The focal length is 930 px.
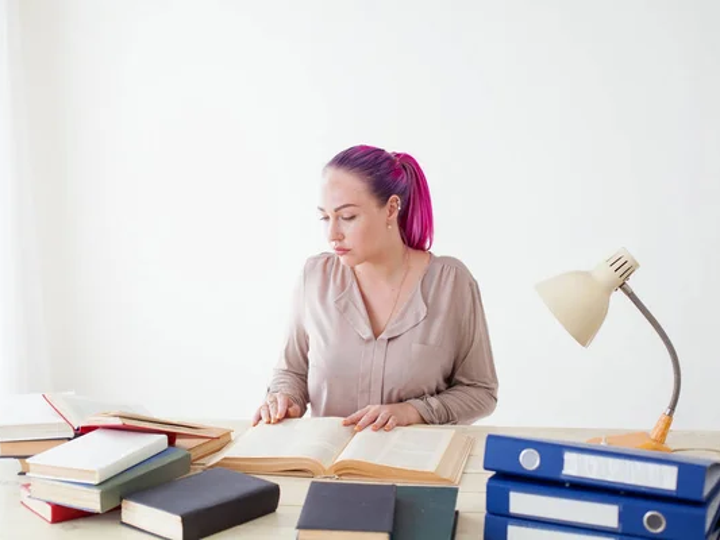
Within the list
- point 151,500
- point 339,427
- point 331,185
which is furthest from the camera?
point 331,185

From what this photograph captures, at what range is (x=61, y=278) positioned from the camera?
4.37m

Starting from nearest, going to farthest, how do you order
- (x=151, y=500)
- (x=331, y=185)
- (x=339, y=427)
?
(x=151, y=500), (x=339, y=427), (x=331, y=185)

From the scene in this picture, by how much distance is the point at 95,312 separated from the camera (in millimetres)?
4377

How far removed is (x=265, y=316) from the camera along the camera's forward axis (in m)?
4.32

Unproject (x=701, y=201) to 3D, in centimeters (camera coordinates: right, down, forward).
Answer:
(148, -29, 400)

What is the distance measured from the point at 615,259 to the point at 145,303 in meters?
3.04

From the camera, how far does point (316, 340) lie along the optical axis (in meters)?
2.48

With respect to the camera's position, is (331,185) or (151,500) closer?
(151,500)

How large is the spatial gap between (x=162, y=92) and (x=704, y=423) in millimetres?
2851

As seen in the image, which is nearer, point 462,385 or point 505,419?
point 462,385

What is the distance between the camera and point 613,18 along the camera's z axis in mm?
3986

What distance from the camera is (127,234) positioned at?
171 inches

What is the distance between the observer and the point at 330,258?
102 inches

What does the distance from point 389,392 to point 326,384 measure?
0.17 metres

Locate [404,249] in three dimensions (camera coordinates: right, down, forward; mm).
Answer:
(122, -57, 2542)

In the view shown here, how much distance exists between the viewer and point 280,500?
1654 millimetres

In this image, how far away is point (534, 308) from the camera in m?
4.12

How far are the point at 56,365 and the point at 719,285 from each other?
3.04 metres

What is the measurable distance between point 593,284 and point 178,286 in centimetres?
292

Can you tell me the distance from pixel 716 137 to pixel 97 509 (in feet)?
10.8

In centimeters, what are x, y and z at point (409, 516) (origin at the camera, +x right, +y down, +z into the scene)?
(8, 39, 147)

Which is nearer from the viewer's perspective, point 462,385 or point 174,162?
point 462,385
